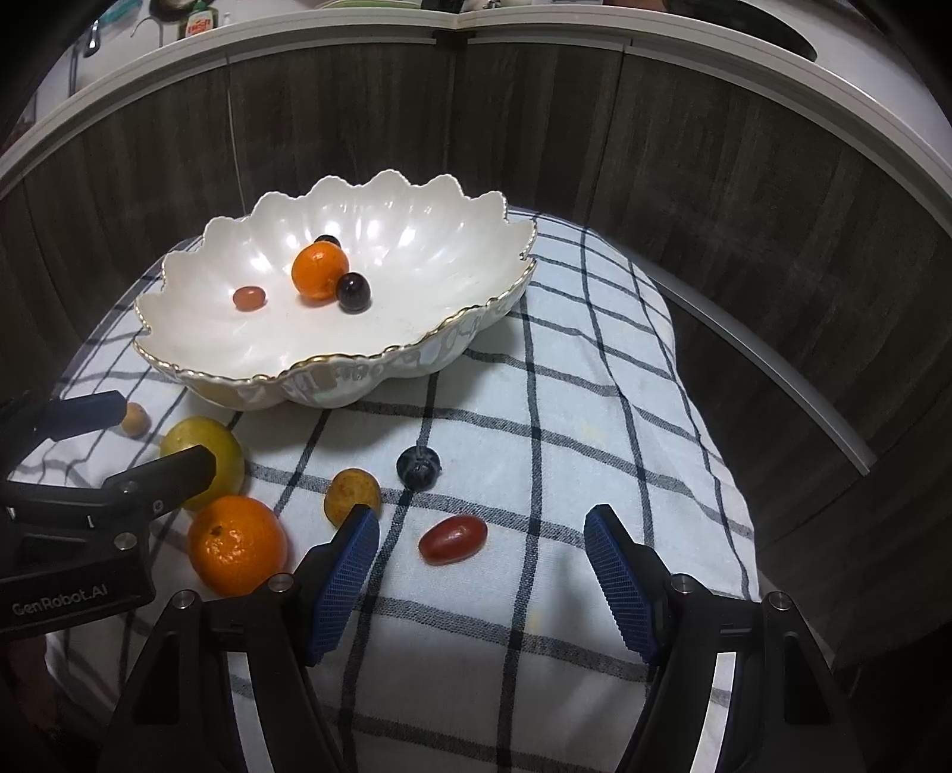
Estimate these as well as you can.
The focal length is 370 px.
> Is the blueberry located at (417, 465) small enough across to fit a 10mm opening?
no
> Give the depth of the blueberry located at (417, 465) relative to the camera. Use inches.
6.6in
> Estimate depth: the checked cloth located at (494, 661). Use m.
0.121m
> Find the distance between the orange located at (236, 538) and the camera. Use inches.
4.4in
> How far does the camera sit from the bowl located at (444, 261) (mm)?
288mm
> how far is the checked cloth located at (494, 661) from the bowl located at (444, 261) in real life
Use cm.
28.1cm
